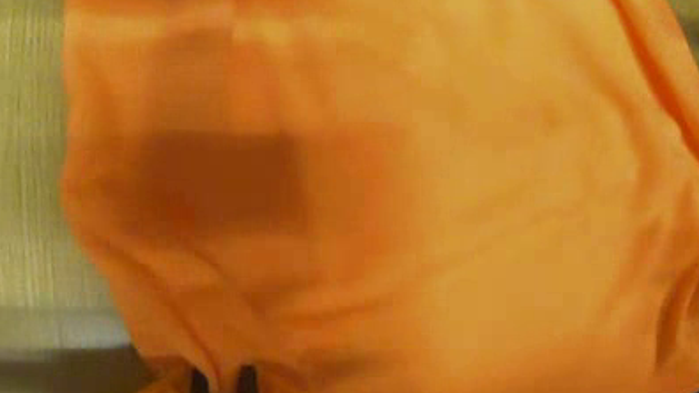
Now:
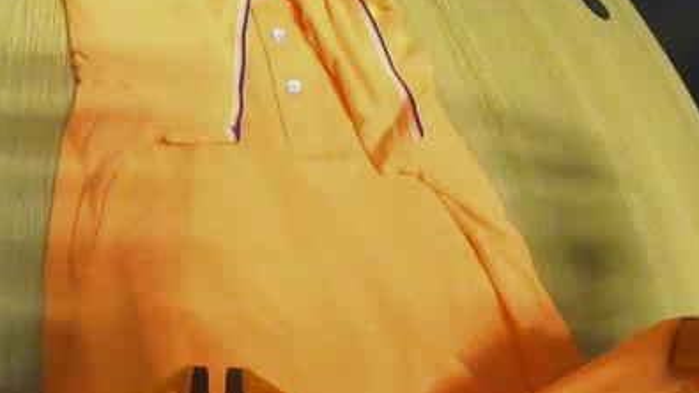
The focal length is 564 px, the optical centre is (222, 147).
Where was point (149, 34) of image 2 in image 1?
out of view
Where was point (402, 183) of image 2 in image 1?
out of view
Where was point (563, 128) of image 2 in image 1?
out of view
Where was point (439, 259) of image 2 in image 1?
out of view
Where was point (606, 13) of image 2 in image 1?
out of view
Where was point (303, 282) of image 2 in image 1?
out of view
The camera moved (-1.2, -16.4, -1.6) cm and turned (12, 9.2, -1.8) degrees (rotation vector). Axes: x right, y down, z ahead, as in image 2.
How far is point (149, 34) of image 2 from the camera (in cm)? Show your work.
In image 1: out of view, so can't triangulate
Depth ≈ 34.4 cm
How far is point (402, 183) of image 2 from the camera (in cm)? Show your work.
In image 1: out of view, so can't triangulate
Depth ≈ 34.3 cm
